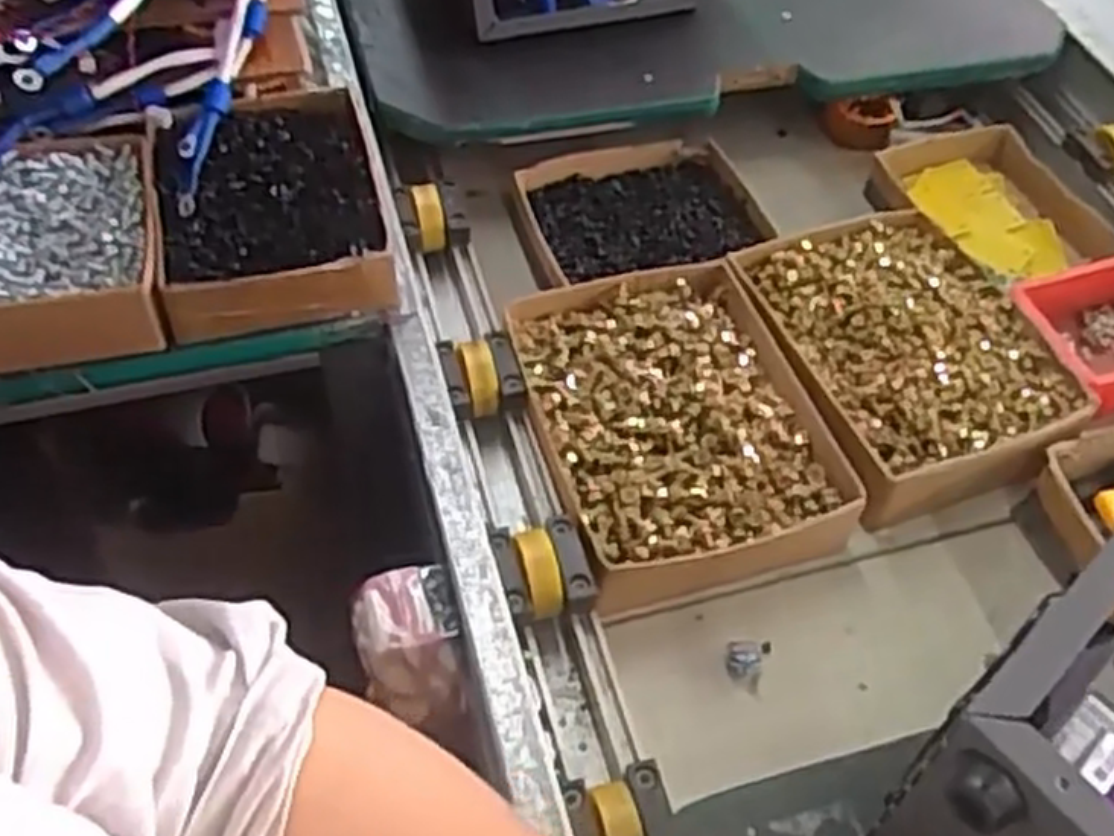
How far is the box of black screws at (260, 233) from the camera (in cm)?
67.6
